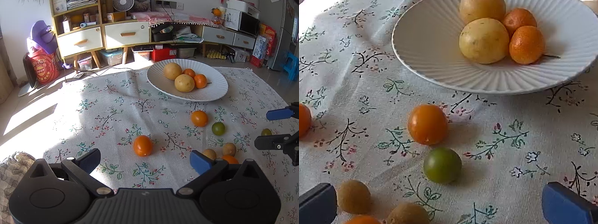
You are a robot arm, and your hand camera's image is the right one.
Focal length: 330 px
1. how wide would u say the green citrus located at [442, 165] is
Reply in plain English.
It measures about 28 millimetres.
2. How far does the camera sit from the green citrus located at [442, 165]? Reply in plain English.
It's roughly 234 millimetres from the lens.
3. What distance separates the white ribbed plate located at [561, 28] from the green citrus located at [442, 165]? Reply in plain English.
Just about 202 millimetres.
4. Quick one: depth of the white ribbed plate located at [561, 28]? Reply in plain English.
It's roughly 329 millimetres from the lens.
